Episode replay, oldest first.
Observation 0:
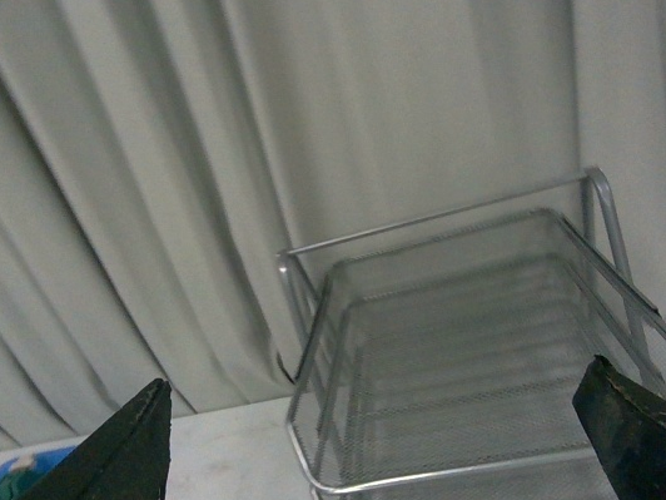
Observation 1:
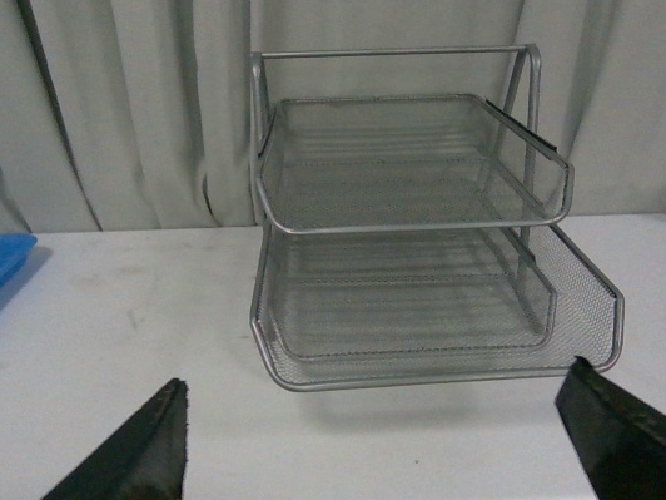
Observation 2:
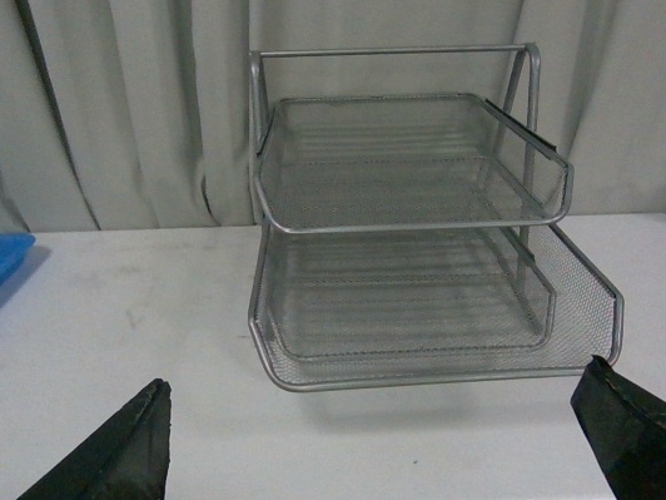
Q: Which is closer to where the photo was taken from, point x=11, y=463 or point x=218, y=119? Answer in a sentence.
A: Measured from the camera, the closer of point x=11, y=463 and point x=218, y=119 is point x=11, y=463.
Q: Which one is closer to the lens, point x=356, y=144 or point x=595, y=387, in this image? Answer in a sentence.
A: Of point x=356, y=144 and point x=595, y=387, the lower depth value goes to point x=595, y=387.
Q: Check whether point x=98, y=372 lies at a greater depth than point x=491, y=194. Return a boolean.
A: false
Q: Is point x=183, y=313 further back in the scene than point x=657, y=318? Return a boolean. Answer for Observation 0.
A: true
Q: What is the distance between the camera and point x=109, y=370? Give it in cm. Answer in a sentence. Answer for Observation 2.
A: Along the camera's viewing axis, point x=109, y=370 is 49.0 cm out.
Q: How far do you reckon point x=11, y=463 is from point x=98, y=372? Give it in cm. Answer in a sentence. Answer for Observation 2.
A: Going straight from point x=11, y=463 to point x=98, y=372 covers 11.3 cm.
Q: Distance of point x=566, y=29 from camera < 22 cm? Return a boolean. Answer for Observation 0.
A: false
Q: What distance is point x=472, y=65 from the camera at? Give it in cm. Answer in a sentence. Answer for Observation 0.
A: From the look of it, point x=472, y=65 is 53.0 cm from the camera.
